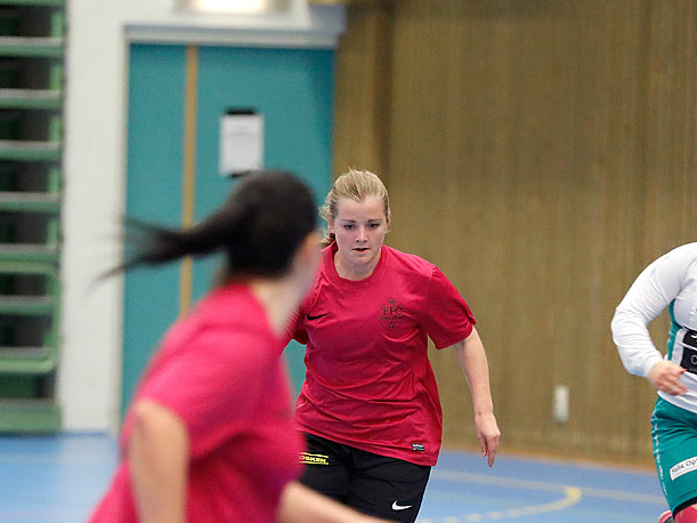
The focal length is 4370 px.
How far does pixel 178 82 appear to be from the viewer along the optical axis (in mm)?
35588

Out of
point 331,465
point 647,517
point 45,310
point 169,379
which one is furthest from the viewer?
point 45,310

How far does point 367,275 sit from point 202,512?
7.19 metres

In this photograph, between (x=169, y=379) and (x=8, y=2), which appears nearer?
(x=169, y=379)

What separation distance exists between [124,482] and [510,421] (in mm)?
26869

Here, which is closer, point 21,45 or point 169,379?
point 169,379

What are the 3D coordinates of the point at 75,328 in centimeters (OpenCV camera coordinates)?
(-219, 54, 3515)

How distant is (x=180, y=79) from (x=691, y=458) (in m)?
20.1

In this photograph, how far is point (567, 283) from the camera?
111ft

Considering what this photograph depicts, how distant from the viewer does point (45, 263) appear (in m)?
34.7

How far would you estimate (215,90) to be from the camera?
3580 cm

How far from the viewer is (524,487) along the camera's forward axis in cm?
3048

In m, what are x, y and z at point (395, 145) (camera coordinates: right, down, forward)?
(0.38, -0.95, 36.01)

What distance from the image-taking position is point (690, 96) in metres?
32.4

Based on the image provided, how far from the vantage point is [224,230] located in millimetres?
8085

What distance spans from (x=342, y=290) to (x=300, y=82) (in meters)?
21.2

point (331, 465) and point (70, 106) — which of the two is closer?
point (331, 465)

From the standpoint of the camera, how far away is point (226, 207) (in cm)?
824

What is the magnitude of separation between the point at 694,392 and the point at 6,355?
18.8 meters

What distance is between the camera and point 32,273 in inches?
1387

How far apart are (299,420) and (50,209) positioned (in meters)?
19.6

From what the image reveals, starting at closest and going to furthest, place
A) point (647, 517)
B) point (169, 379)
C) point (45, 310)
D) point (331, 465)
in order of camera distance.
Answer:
1. point (169, 379)
2. point (331, 465)
3. point (647, 517)
4. point (45, 310)

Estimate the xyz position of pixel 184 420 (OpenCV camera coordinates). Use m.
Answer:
(-0.28, 0.27, 7.50)
